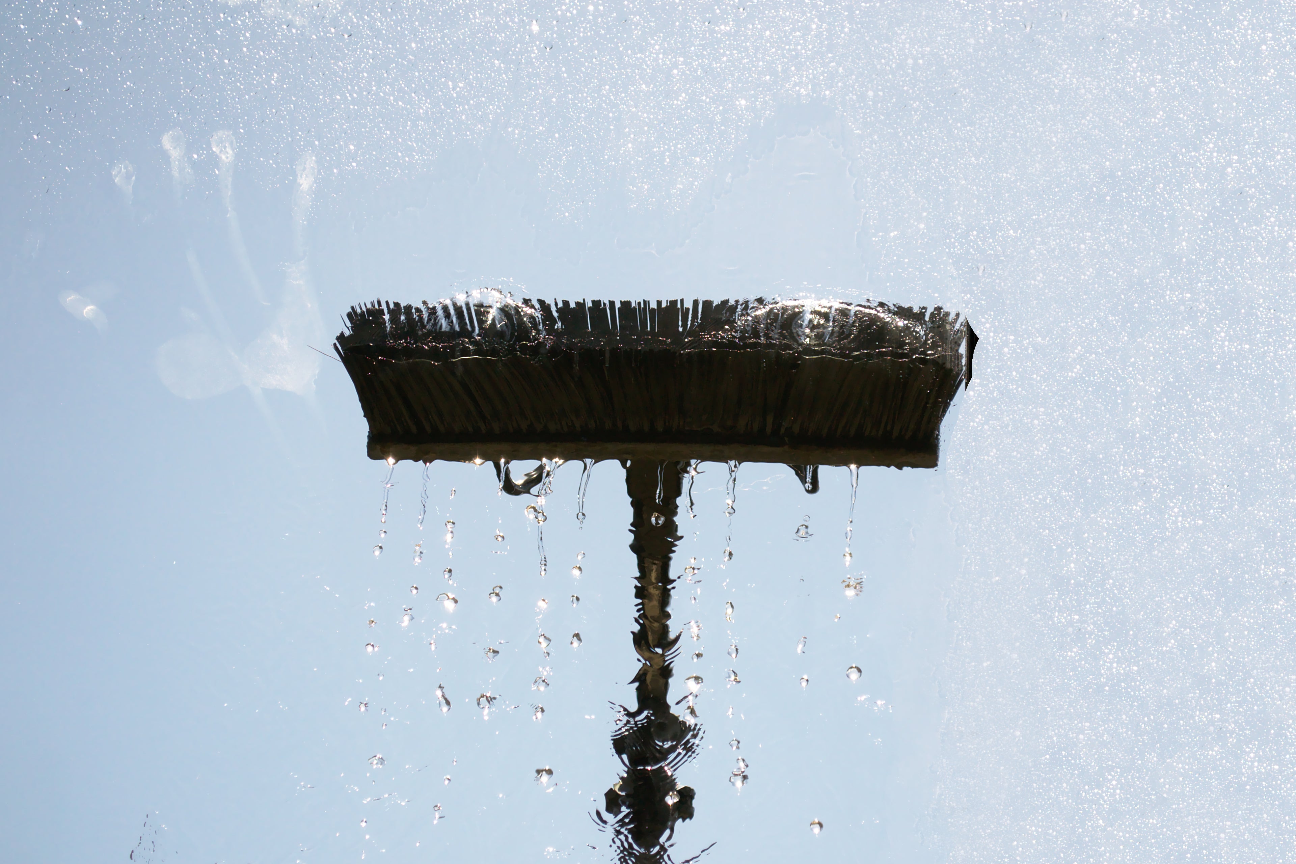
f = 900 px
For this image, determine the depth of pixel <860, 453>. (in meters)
Approximately 0.417 meters.

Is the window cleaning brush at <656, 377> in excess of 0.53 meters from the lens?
No.

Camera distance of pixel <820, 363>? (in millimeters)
The depth is 383 millimeters.

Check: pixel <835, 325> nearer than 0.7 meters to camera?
Yes.

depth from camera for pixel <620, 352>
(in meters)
Somewhere near 0.385 meters.

